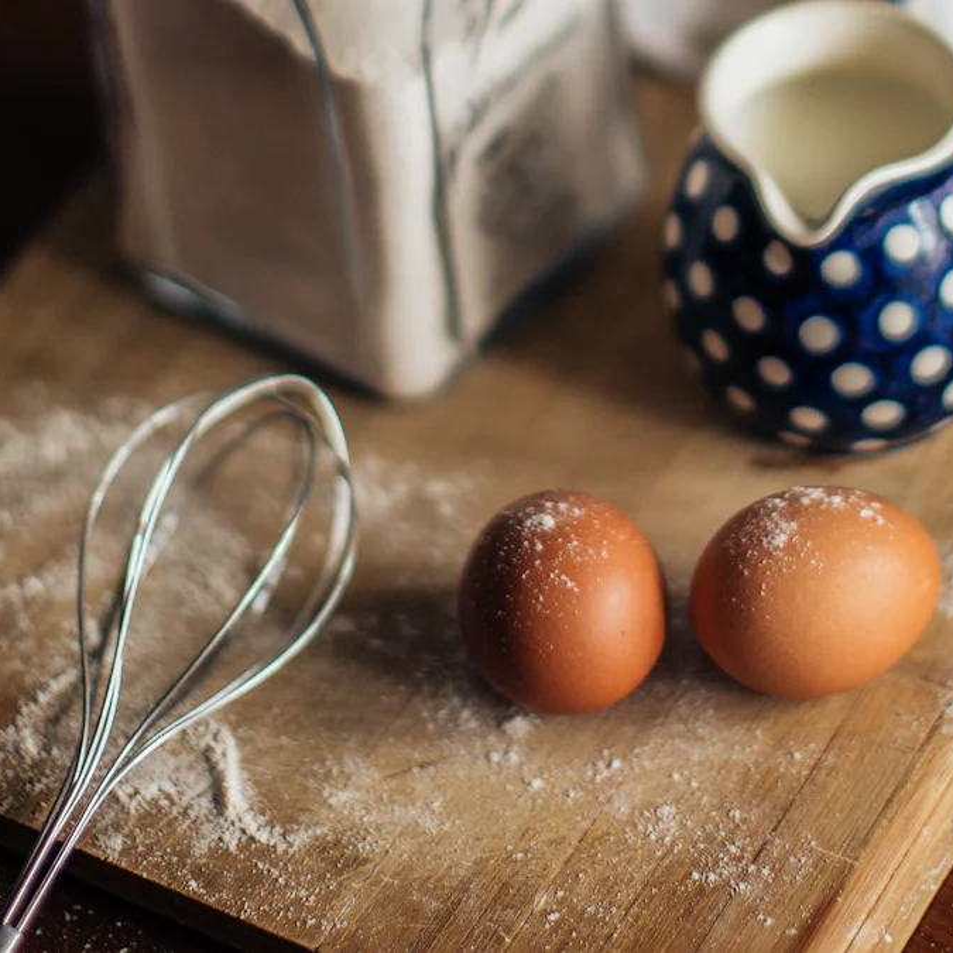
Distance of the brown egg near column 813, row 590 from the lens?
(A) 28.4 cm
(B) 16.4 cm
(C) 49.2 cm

C

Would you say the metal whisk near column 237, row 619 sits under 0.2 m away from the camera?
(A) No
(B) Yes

A

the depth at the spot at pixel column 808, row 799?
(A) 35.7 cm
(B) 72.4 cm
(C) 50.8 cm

C

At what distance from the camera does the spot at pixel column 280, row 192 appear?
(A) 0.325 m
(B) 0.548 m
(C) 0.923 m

B

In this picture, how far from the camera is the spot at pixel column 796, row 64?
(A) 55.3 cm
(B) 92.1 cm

A

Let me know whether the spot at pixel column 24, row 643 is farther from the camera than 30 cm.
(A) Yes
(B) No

A

